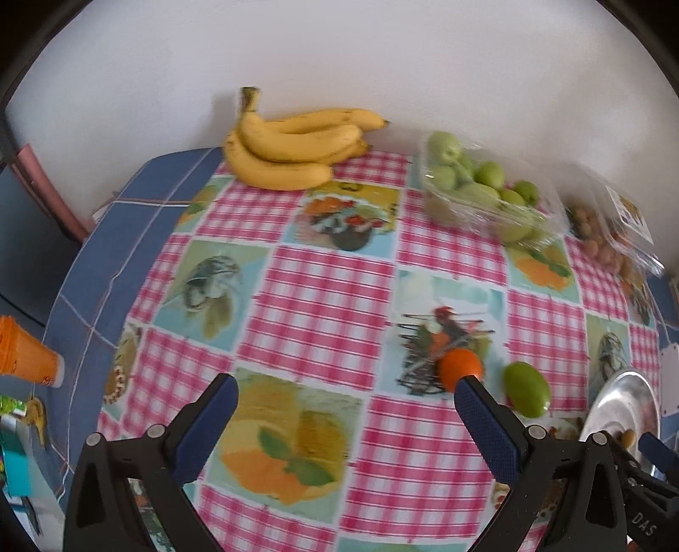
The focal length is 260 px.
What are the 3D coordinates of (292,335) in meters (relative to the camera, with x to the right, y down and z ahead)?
(-0.046, 0.032, 0.229)

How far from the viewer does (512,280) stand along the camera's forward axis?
24.2 cm

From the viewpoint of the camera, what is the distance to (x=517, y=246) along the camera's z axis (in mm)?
265

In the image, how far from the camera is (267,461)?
0.18 metres

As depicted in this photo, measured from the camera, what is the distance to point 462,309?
23.2cm

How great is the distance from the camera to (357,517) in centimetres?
15.7

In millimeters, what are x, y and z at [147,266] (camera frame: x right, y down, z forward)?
(-260, -43, 274)

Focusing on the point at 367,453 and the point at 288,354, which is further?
the point at 288,354

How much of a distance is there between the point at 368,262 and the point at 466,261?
0.346ft

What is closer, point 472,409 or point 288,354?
point 472,409

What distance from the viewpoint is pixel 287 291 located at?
0.25m

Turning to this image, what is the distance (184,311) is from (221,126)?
0.34 meters

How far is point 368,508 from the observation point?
161mm

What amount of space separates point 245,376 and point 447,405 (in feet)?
0.58

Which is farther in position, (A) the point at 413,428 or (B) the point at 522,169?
(B) the point at 522,169

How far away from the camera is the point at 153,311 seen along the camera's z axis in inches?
9.59

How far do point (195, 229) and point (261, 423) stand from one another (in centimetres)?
24.9

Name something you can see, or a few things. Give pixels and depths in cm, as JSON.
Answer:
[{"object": "checked tablecloth", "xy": [322, 306], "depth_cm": 24.0}]
